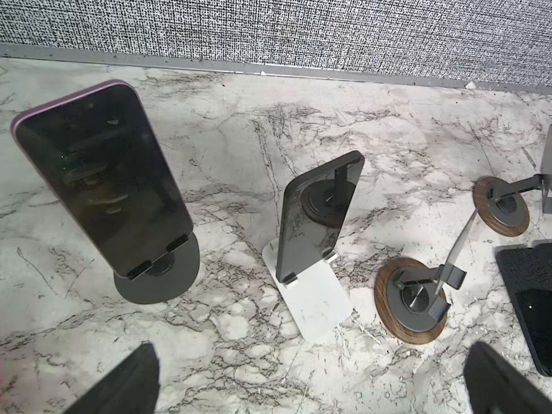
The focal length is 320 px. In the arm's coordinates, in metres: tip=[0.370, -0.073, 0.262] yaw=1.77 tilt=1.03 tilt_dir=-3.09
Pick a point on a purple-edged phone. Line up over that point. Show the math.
Purple-edged phone: pixel (104, 179)
Going straight down, the gripper lands at: (243, 380)
Error right in the picture ≈ -0.118 m
Error up in the picture ≈ 0.112 m
Picture right, in the arm's axes = (cos(yaw), sin(yaw)) = (cos(1.77), sin(1.77)) = (-0.198, 0.980)
Picture up, in the arm's axes = (-sin(yaw), cos(yaw)) = (-0.980, -0.198)
Move = error right * picture right + error up * picture up = -0.118 * (-0.198, 0.980) + 0.112 * (-0.980, -0.198) = (-0.086, -0.138) m
Target = tip + move = (0.370, -0.073) + (-0.086, -0.138) = (0.284, -0.211) m
Length of the move = sqrt((-0.086)^2 + (-0.138)^2) = 0.163 m
Lined up before the move (within 0.02 m)? 0.163 >= 0.02, so no
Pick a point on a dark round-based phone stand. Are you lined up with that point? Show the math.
Dark round-based phone stand: pixel (177, 277)
Going straight down, the gripper lands at: (243, 380)
Error right in the picture ≈ -0.076 m
Error up in the picture ≈ 0.087 m
Picture right, in the arm's axes = (cos(yaw), sin(yaw)) = (cos(1.77), sin(1.77)) = (-0.198, 0.980)
Picture up, in the arm's axes = (-sin(yaw), cos(yaw)) = (-0.980, -0.198)
Move = error right * picture right + error up * picture up = -0.076 * (-0.198, 0.980) + 0.087 * (-0.980, -0.198) = (-0.070, -0.092) m
Target = tip + move = (0.370, -0.073) + (-0.070, -0.092) = (0.300, -0.165) m
Length of the move = sqrt((-0.070)^2 + (-0.092)^2) = 0.116 m
Lined up (within 0.02 m)? 0.116 >= 0.02, so no
